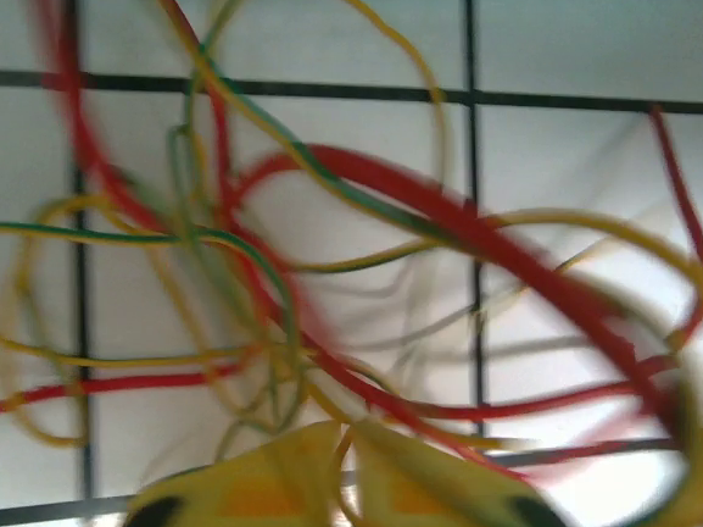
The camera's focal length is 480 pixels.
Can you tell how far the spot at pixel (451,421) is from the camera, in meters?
0.130 meters.

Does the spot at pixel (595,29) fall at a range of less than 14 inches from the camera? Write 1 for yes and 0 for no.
1

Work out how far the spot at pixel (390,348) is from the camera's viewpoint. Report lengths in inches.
5.0 inches.

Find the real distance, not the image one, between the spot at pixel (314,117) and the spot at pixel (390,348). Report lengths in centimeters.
6.2 centimeters.

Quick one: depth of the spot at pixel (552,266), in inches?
5.4 inches.

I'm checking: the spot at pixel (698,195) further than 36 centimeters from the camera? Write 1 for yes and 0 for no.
0

